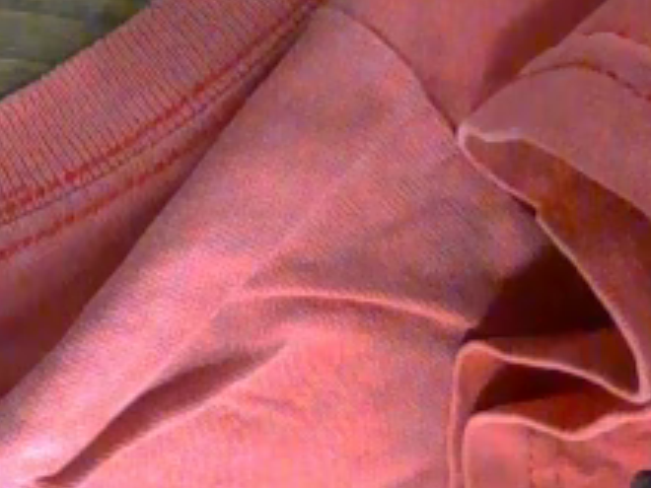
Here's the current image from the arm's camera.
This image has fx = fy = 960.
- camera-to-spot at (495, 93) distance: 0.138 metres
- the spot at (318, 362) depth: 0.159 metres
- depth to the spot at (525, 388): 0.163 metres
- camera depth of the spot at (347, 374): 0.161 metres
